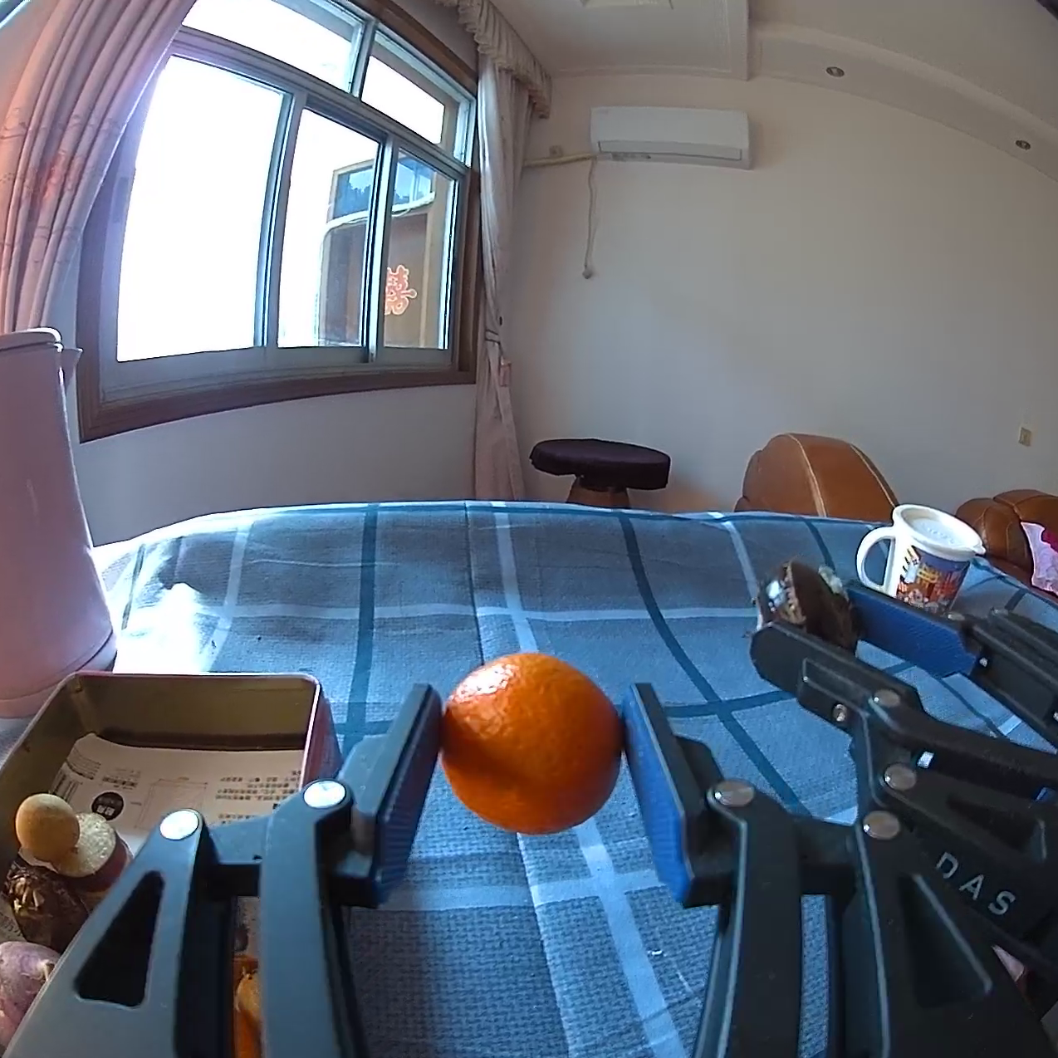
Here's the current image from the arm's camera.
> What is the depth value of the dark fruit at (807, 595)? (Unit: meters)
0.137m.
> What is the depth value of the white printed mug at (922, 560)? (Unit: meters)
0.349m.
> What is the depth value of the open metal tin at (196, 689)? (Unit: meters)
0.198m.
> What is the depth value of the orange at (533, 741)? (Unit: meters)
0.105m.
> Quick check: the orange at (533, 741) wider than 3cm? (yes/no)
Yes.
